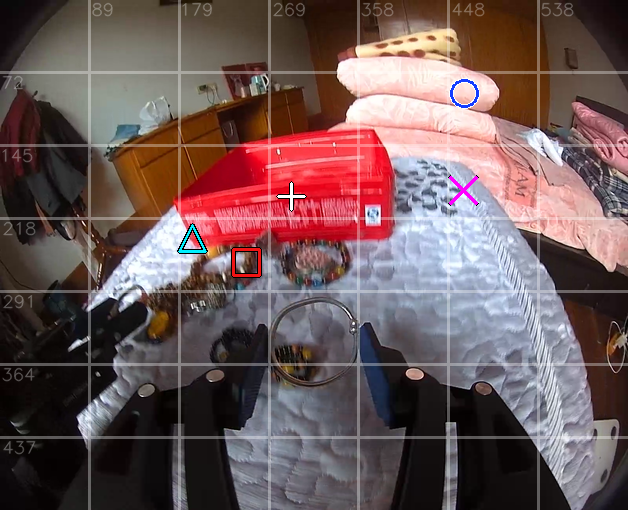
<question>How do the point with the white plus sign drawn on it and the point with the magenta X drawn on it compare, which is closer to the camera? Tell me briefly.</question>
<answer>The point with the white plus sign drawn on it.</answer>
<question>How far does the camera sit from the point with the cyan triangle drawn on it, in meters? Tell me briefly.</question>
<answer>The camera is 0.271 metres from the point with the cyan triangle drawn on it.</answer>
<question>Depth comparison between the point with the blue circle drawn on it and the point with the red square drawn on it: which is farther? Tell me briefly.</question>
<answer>The point with the blue circle drawn on it is further away.</answer>
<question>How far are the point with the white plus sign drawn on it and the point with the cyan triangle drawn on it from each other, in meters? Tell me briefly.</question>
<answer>Approximately 0.144 metres.</answer>
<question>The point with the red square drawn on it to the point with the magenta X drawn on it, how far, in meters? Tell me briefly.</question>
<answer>I get 0.312 metres.</answer>
